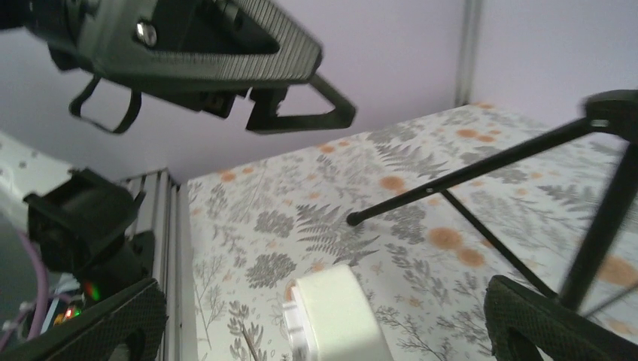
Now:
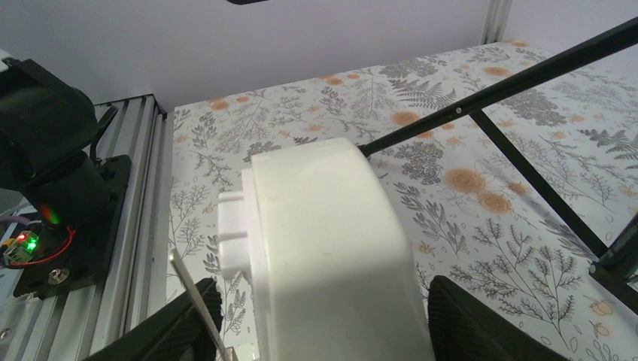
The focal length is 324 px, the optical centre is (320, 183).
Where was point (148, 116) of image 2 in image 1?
[165, 191]
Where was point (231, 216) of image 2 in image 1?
[292, 318]
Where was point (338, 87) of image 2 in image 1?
[332, 155]
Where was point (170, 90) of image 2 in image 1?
[181, 163]
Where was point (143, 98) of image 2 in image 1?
[158, 173]
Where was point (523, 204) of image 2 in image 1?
[494, 257]
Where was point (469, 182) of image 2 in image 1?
[448, 239]
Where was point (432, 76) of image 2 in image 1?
[413, 140]
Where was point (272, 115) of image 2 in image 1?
[275, 185]
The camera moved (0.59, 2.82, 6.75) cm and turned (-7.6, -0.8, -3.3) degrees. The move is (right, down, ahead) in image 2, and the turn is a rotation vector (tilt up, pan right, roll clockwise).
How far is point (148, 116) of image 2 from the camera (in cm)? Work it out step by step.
In image 1: (165, 191)
Lens distortion: small
Corrected for the turn = (165, 191) rotated by (7.6, 0.8, 3.3) degrees = (170, 139)
Shift in y = 139 - 116 = 23 px
Pixels from centre = 139 - 183 = -44 px
Depth = (focal length · move down - pixels from centre · move ahead) / shift = (324 · 2.82 - (-44) · 6.75) / 23 = (913.68 - (-297)) / 23 = 1210.68 / 23 = 52.6 cm
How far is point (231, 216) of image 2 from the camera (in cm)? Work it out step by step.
In image 1: (292, 318)
Lens distortion: small
Corrected for the turn = (292, 318) rotated by (7.6, 0.8, 3.3) degrees = (292, 268)
Shift in x = 292 - 231 = 61 px
Pixels from centre = 292 - 320 = -28 px
Depth = (focal length · move right - pixels from centre · move ahead) / shift = (324 · 0.59 - (-28) · 6.75) / 61 = (191.16 - (-189)) / 61 = 380.16 / 61 = 6.2 cm
